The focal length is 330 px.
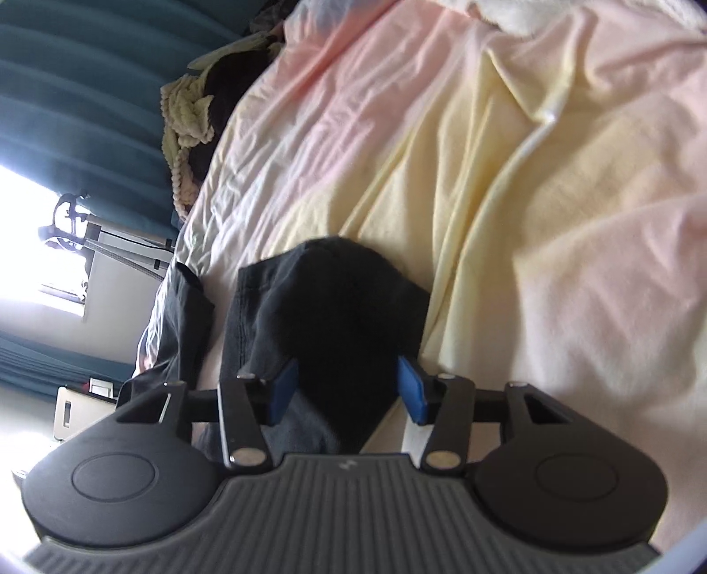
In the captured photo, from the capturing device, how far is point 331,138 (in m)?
0.26

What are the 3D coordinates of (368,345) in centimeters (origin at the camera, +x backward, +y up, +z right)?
(-16.5, -3.1, 1.1)

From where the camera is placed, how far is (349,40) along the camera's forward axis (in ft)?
0.90

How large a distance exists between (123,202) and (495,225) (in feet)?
5.20

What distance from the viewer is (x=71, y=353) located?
57.61 inches

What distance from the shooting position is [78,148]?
1.00m

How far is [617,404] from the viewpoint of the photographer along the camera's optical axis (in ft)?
0.27

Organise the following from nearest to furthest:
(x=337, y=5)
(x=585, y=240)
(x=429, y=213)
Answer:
(x=585, y=240)
(x=429, y=213)
(x=337, y=5)

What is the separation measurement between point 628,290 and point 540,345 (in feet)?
0.14

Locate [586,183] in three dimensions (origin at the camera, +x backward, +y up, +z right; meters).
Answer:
(-0.110, 0.044, 0.103)

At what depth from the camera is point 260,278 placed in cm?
25.7

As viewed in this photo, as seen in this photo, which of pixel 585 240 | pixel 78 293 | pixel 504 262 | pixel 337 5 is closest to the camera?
pixel 585 240

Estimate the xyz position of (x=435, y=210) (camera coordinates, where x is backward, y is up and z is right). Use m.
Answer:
(-0.167, 0.040, 0.046)

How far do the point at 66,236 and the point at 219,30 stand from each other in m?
1.08

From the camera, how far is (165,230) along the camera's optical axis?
1289mm

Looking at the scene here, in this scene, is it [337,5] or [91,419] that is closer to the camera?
[337,5]

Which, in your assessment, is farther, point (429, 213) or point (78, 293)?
point (78, 293)

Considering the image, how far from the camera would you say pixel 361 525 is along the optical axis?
4.2 cm

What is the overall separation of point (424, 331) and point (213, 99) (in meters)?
1.09

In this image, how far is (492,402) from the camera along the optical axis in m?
0.08

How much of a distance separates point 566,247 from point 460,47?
0.17 metres

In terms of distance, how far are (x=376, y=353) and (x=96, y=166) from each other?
5.169 ft

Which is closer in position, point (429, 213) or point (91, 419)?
point (429, 213)
